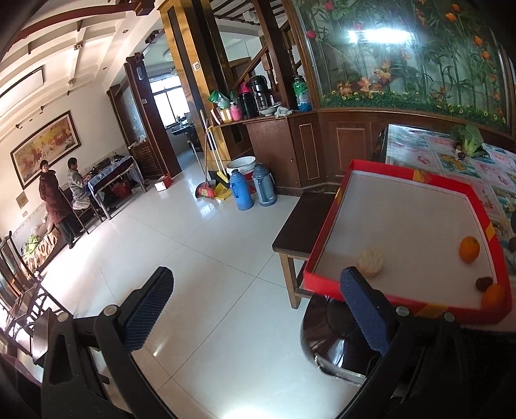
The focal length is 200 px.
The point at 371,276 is 0 centimetres above the table.
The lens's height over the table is 17 centimetres.
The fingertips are 7 centimetres off the table.
